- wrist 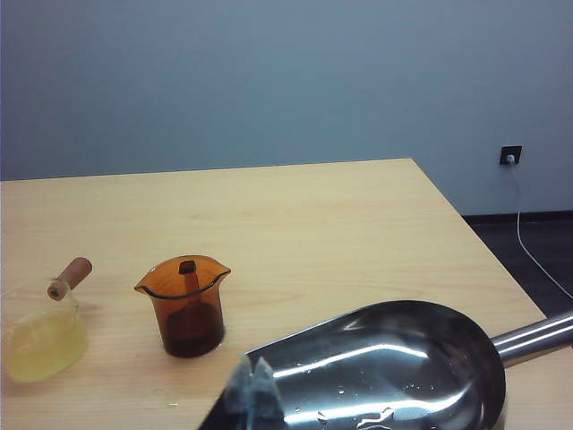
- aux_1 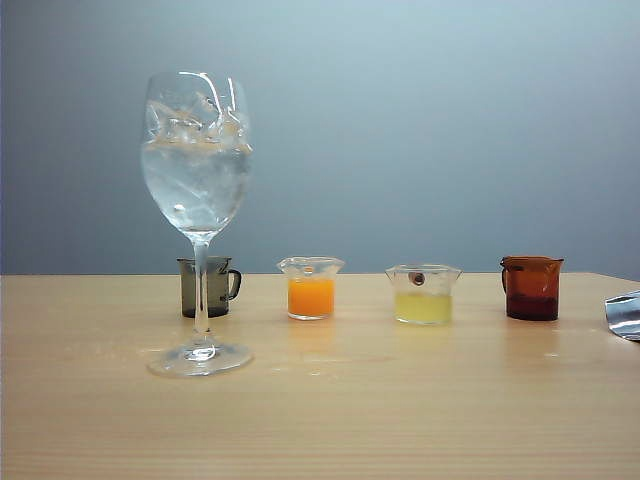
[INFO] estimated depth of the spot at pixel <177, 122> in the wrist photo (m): 1.74
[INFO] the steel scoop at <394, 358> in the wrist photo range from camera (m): 0.27
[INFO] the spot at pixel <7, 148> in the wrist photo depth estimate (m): 1.72
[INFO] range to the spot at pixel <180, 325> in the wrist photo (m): 0.31
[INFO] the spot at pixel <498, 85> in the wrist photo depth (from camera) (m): 1.79
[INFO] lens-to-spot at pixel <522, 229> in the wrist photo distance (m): 2.05
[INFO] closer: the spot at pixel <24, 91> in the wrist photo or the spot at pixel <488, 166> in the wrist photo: spot at pixel <24, 91> in the wrist photo
